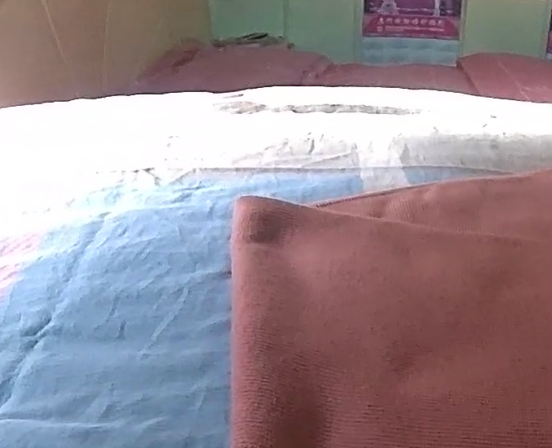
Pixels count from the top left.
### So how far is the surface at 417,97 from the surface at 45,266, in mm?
332 millimetres

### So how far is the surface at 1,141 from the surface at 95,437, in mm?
356 millimetres

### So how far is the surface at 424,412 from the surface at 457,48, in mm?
2512 millimetres

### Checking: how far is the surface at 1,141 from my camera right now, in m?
0.465 metres

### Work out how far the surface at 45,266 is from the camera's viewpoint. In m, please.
0.279 metres

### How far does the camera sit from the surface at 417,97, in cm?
49.3 centimetres

